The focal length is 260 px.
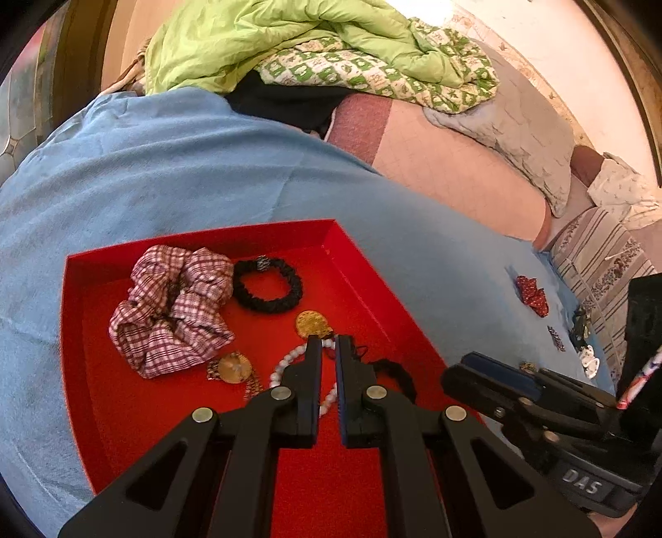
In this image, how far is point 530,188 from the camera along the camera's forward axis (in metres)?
0.579

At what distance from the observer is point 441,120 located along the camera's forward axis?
463 mm

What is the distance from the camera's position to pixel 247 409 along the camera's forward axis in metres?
0.069

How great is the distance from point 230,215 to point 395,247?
0.673ft

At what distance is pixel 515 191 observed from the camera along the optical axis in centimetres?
56.7

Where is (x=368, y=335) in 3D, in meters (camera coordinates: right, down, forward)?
(0.033, 0.050, 0.209)

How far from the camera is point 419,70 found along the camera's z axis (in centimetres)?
38.4

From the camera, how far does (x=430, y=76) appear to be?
39.5 cm

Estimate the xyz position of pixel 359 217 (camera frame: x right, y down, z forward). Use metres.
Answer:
(0.041, -0.079, 0.337)

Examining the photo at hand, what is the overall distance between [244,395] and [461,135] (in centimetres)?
66.3

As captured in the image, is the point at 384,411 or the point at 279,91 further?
the point at 279,91

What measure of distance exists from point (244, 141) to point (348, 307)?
29.4 centimetres

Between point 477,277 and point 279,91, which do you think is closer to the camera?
point 477,277

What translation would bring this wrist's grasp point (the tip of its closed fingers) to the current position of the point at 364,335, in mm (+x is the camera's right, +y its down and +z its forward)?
(30, 14, 77)

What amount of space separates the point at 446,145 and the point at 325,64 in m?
0.328

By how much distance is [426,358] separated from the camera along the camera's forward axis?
18.4 centimetres

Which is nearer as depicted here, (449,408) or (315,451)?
(449,408)

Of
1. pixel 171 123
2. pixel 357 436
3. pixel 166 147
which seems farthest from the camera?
pixel 171 123

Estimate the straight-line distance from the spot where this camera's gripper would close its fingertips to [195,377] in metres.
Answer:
0.085

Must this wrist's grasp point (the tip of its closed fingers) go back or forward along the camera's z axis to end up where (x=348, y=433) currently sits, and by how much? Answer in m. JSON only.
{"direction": "back", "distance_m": 0.066}

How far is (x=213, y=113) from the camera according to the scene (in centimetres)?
35.6

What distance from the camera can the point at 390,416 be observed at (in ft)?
0.216

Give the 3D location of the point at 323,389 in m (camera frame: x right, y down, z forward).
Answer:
(-0.004, 0.078, 0.162)

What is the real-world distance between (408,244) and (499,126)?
473mm

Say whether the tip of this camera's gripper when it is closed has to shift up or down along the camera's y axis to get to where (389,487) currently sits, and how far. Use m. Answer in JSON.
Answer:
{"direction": "down", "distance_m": 0.017}

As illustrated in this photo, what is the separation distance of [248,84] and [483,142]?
1.893 feet

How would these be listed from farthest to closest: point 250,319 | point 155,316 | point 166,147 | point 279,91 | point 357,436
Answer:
1. point 279,91
2. point 166,147
3. point 250,319
4. point 155,316
5. point 357,436
